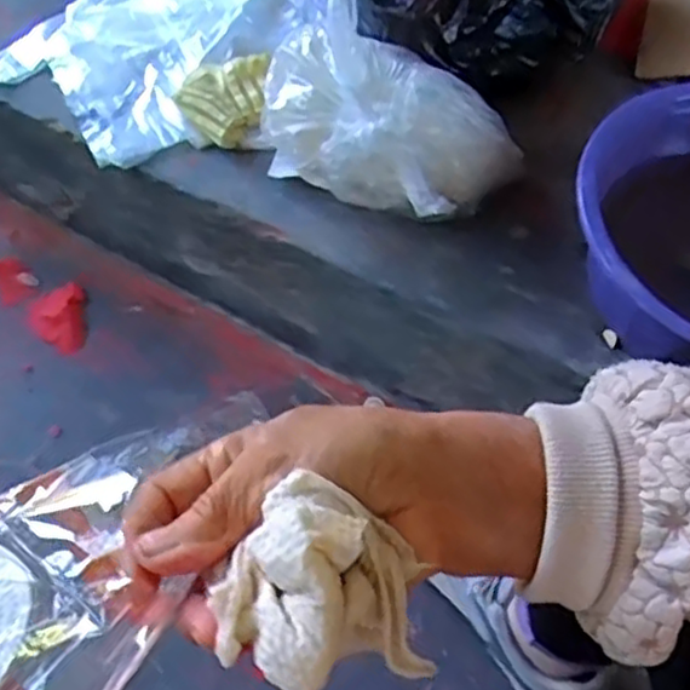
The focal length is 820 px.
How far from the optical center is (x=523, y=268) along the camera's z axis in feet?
2.36

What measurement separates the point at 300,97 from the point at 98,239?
1.118 feet

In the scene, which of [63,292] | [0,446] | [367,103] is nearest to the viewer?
[367,103]

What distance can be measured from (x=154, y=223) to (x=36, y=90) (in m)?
0.17

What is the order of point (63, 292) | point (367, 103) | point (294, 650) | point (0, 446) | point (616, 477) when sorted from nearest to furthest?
point (294, 650) < point (616, 477) < point (367, 103) < point (0, 446) < point (63, 292)

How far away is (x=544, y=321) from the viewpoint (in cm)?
68.8

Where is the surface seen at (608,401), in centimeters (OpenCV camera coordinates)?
(9.4, 2.0, 29.1)

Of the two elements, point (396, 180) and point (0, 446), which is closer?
point (396, 180)

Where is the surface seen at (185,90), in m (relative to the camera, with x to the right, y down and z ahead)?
(-0.150, -0.239, 0.765)

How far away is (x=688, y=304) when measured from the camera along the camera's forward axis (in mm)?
688

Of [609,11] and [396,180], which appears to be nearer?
[396,180]

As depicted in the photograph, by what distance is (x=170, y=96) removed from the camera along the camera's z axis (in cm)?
78.1

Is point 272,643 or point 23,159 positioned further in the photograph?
point 23,159

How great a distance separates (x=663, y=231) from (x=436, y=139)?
212 mm

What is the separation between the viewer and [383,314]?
2.362 feet

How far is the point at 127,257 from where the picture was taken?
882 millimetres

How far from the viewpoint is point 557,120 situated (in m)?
0.82

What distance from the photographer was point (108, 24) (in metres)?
0.82

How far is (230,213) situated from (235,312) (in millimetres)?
149

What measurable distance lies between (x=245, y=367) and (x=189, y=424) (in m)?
0.08

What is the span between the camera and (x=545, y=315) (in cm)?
69.2

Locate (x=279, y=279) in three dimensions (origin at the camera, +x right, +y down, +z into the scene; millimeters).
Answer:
(-62, -62, 771)

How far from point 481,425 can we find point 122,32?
690mm
